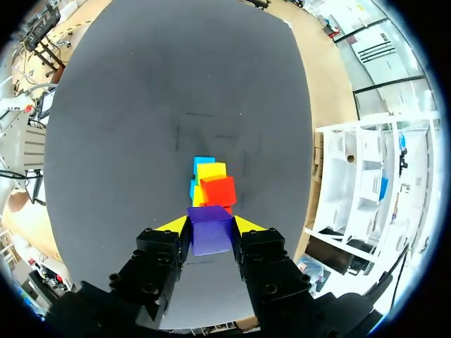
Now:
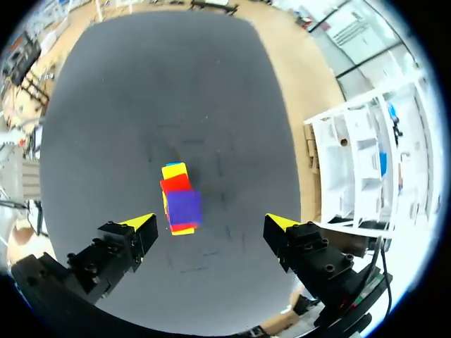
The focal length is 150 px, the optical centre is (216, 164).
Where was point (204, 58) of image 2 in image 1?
[244, 50]
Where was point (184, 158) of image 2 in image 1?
[213, 151]
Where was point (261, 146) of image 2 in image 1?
[285, 151]
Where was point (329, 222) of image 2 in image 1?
[320, 231]
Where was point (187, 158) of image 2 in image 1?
[215, 151]
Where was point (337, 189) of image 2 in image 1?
[334, 202]
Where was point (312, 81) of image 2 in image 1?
[330, 91]
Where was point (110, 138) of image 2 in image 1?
[133, 116]
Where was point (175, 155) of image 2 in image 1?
[204, 147]
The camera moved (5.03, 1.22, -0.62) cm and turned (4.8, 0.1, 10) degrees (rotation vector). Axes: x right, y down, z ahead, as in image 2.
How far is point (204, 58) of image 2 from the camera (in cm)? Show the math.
Same point in image 1: (244, 50)
Lens distortion: too large to triangulate
Depth ≈ 30.6 cm
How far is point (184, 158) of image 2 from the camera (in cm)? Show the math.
Same point in image 1: (213, 151)
Lens distortion: small
Corrected for the turn = (213, 151) rotated by (-4.8, -0.1, -10) degrees = (212, 164)
Disparity in x = 212 - 184 = 28 px
Pixels from centre = 212 - 216 = -4 px
Depth = (focal length × move right - pixels from centre × move ahead) / disparity = (150 × 5.03 - (-4) × (-0.62)) / 28 = (754.5 - 2.48) / 28 = 752.02 / 28 = 26.9 cm
